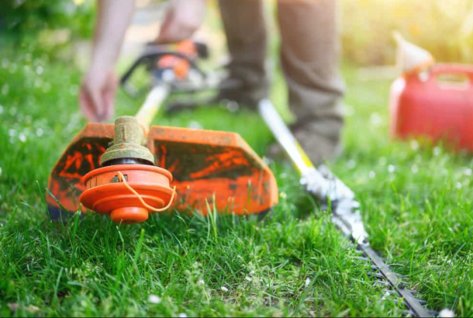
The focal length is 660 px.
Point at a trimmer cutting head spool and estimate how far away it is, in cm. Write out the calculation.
Location: (127, 179)
Edge pixels: (126, 223), (129, 117)
Size in the image = √((129 − 126)² + (223 − 117)²) = 106 px
Actual size ≈ 12.5 cm
Distance = focal length × actual size ÷ size in the image = 660 × 12.5 ÷ 106 = 77.8 cm
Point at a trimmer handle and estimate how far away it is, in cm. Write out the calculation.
Location: (167, 62)
Edge pixels: (120, 79), (207, 48)
Size in the image = √((207 − 120)² + (79 − 48)²) = 92 px
Actual size ≈ 24.0 cm
Distance = focal length × actual size ÷ size in the image = 660 × 24.0 ÷ 92 = 172.2 cm
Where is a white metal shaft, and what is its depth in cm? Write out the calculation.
Location: (284, 136)
Edge pixels: (260, 100), (307, 171)
Size in the image = √((307 − 260)² + (171 − 100)²) = 85 px
Actual size ≈ 15.1 cm
Distance = focal length × actual size ÷ size in the image = 660 × 15.1 ÷ 85 = 117.2 cm
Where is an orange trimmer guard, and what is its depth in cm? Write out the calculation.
Location: (176, 154)
Edge pixels: (52, 171), (272, 175)
Size in the image = √((272 − 52)² + (175 − 171)²) = 220 px
Actual size ≈ 30.2 cm
Distance = focal length × actual size ÷ size in the image = 660 × 30.2 ÷ 220 = 90.6 cm
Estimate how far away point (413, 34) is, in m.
2.33
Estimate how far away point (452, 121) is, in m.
1.32
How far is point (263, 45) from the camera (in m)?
1.57
